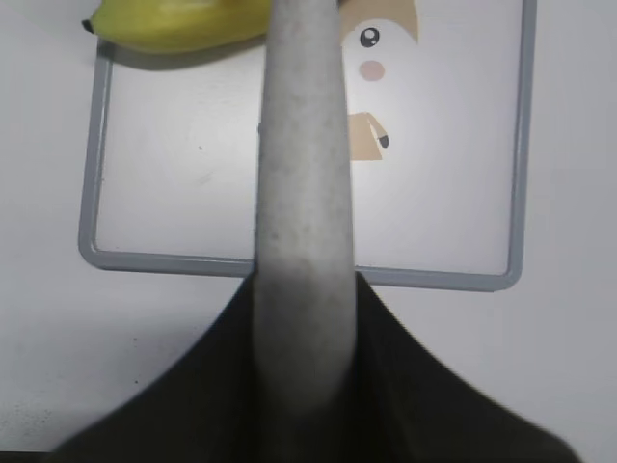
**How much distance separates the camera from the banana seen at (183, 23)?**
20.7 centimetres

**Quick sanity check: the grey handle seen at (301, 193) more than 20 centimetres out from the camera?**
no

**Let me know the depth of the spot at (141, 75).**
23.4 centimetres

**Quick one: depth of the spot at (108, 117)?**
23.2 centimetres

